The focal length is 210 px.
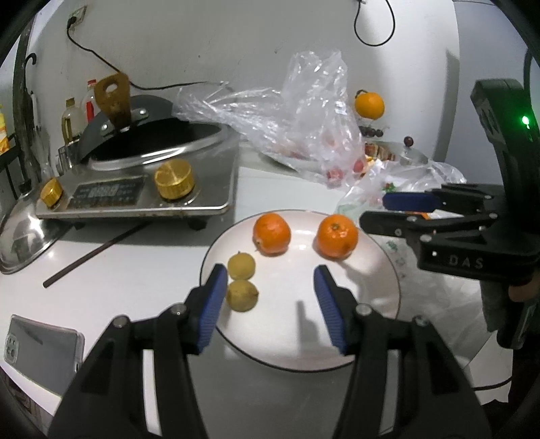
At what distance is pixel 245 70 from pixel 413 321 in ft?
2.149

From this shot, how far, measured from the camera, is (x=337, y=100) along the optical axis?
1.148 ft

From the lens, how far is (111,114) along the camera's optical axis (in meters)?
0.142

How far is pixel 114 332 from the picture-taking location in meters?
0.055

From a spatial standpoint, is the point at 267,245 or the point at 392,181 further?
the point at 392,181

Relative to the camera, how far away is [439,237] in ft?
0.264

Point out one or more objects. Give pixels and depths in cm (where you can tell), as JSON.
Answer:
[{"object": "wok", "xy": [163, 136], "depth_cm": 28.3}, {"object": "phone", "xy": [41, 351]}, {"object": "dark stick", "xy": [98, 250], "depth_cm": 20.1}, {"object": "white plate", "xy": [297, 341], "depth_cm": 13.7}]

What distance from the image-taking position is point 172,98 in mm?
489

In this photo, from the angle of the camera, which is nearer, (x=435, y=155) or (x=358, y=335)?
(x=358, y=335)

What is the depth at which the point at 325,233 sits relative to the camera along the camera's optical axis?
7.74 inches

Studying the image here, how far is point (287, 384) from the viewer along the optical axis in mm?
113

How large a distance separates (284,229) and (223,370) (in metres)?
0.137

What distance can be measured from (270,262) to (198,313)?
13.2cm

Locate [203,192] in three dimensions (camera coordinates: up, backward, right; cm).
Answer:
(2.5, -19.5, -6.3)

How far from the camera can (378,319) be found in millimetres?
67

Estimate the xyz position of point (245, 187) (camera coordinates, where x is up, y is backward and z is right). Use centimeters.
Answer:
(5.4, -35.4, -4.0)

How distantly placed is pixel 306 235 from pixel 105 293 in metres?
0.236

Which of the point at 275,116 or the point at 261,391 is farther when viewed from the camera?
the point at 275,116
